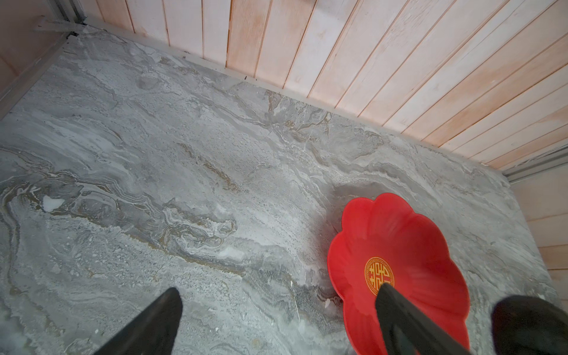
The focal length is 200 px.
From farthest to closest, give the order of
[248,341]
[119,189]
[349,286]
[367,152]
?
1. [367,152]
2. [349,286]
3. [119,189]
4. [248,341]

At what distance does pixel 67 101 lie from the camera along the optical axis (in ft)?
0.980

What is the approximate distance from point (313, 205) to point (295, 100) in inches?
9.13

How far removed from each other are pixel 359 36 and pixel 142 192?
1.478ft

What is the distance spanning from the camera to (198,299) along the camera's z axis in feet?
0.830

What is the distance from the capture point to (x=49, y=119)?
0.282 metres

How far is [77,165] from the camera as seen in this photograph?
0.270 meters

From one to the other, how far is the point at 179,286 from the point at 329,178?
29.5 cm

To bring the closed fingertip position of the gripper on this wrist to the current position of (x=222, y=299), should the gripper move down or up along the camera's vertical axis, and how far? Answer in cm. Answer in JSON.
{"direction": "down", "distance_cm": 9.2}

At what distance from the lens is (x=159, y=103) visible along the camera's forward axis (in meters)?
0.343

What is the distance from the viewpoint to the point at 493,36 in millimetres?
357

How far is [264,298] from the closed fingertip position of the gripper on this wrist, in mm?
207

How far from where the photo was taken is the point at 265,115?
403mm

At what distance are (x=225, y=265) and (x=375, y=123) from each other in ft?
1.649

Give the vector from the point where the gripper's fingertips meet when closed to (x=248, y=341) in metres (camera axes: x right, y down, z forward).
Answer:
(-0.037, 0.136, 0.158)

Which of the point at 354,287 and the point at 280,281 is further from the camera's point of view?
the point at 354,287

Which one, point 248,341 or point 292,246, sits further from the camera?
point 292,246

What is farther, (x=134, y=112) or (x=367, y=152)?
(x=367, y=152)

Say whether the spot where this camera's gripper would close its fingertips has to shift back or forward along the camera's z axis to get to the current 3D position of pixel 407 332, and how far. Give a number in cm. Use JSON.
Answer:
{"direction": "back", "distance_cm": 2.2}

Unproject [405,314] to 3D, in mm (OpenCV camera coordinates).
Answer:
(47, 45, 73)

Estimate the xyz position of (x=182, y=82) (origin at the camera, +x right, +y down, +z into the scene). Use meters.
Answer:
(-0.179, -0.176, 0.374)

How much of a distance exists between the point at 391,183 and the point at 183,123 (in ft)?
1.427

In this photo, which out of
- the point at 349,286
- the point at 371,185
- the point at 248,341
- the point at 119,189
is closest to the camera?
the point at 248,341

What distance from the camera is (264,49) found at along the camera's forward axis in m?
0.413

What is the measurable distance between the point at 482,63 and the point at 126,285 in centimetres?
69.4

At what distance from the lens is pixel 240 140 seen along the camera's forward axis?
36.4cm

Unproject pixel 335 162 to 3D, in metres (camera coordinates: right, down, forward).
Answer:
(0.119, -0.039, 0.412)
